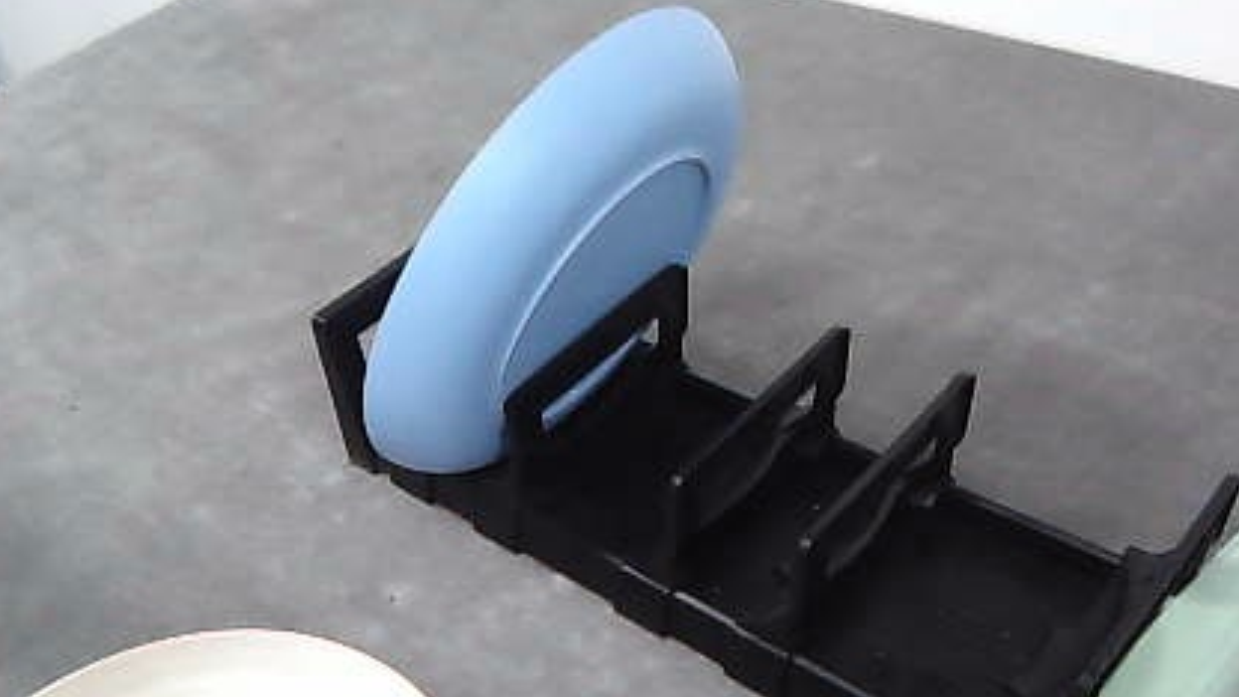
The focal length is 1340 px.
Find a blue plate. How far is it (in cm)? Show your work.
Pixel: (594, 189)
Edges: (367, 427), (728, 55)
Size in pixels = √((728 − 367)² + (427 − 55)²) = 518 px
Real size ≈ 18.5 cm
Depth = focal length × real size ÷ size in pixels = 1340 × 18.5 ÷ 518 = 47.9 cm
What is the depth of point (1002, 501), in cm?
53.3
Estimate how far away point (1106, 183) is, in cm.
67.8
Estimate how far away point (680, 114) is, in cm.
46.3
